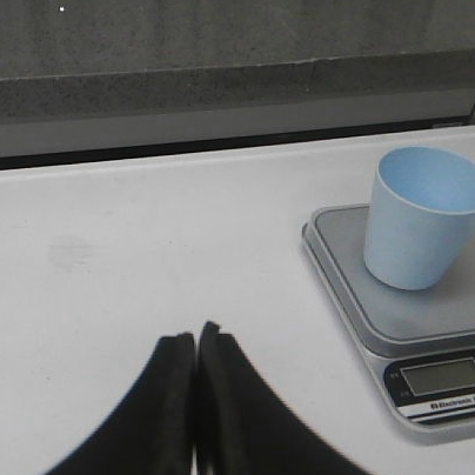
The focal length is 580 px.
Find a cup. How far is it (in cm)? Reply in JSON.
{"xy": [433, 195], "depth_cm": 42.1}
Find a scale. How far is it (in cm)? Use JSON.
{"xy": [465, 354], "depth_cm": 40.1}
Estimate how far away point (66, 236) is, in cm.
50.6
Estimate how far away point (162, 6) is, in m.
0.654
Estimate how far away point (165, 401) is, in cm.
9.1
